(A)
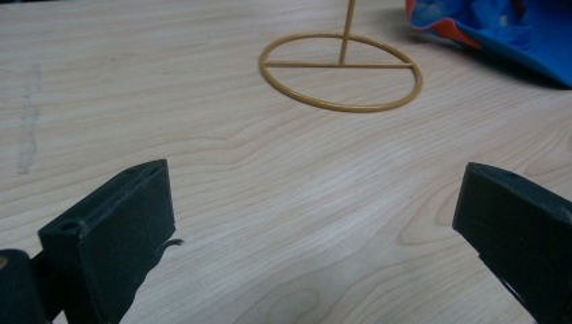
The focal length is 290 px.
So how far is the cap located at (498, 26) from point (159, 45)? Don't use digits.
thirty-nine centimetres
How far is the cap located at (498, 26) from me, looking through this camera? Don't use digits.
thirty-five centimetres
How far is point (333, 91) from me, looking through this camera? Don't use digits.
twenty-six centimetres
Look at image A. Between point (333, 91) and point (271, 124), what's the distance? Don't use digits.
seven centimetres
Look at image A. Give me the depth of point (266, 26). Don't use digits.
thirty-seven centimetres
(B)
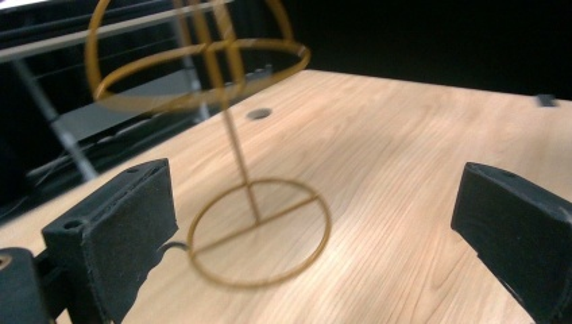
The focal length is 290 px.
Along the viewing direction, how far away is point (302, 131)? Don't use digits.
forty-nine centimetres
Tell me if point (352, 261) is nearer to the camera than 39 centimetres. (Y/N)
Y
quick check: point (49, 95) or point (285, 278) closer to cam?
point (285, 278)
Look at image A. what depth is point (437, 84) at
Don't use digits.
twenty-eight centimetres
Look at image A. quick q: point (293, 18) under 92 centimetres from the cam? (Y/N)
Y
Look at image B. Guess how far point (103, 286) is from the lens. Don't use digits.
six centimetres
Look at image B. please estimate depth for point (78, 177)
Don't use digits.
one hundred sixty-eight centimetres
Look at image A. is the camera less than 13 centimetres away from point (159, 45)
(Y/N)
N
